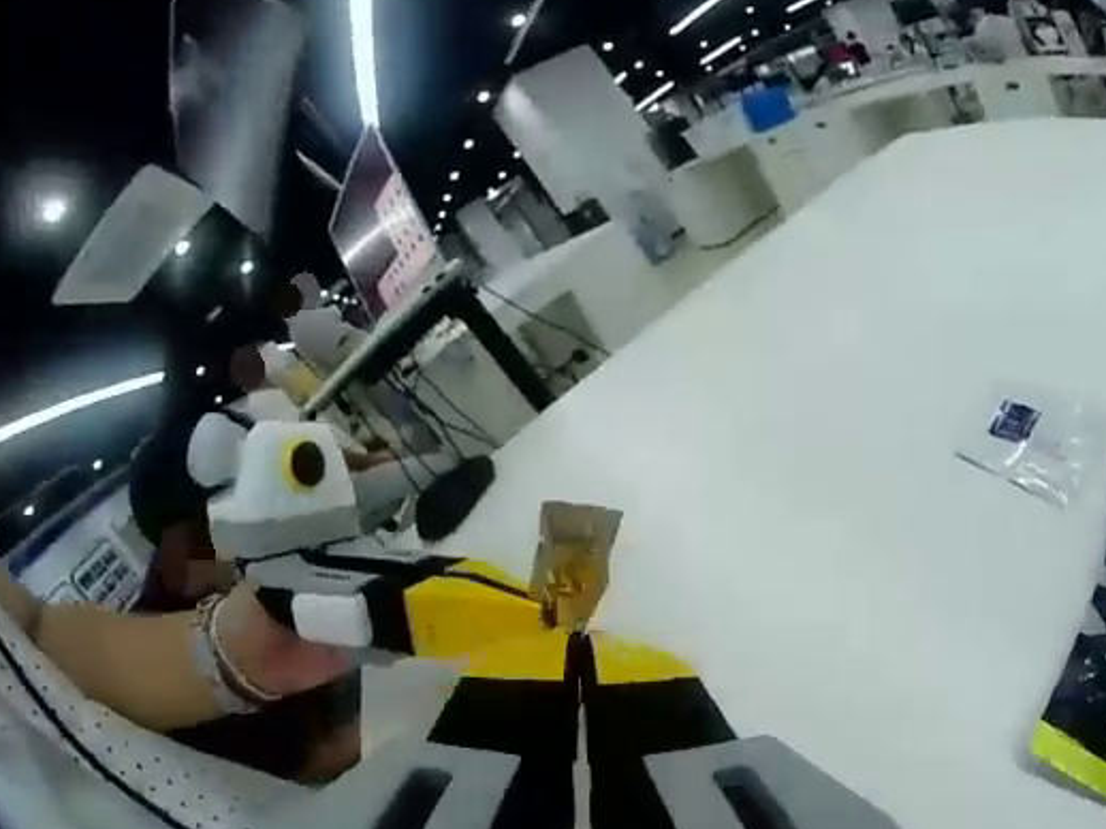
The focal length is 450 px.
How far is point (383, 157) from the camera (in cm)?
46.1
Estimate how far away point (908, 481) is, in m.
0.16
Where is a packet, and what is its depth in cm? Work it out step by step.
Position in the image: (575, 558)
Edge pixels: (535, 561), (609, 572)
Span in the image = √((609 − 535)² + (572 − 561)²) = 75 px
True span ≈ 2.6 cm
Distance = focal length × true span ÷ span in the image = 450 × 2.6 ÷ 75 = 15.6 cm
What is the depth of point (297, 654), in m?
0.18
